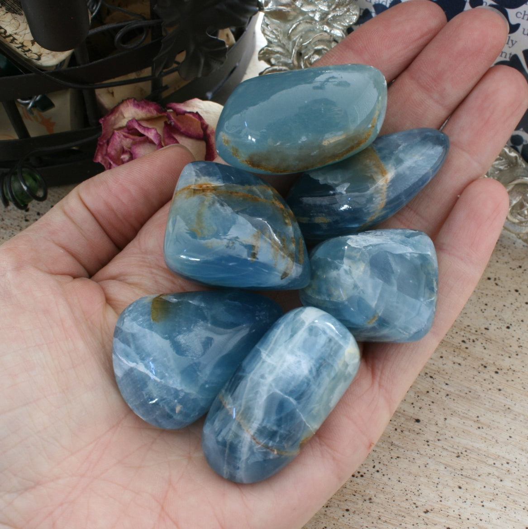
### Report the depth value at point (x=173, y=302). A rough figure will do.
24 centimetres

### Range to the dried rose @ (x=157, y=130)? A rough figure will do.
29 centimetres

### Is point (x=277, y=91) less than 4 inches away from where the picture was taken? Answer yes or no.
no

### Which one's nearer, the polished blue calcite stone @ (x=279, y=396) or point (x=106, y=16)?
the polished blue calcite stone @ (x=279, y=396)

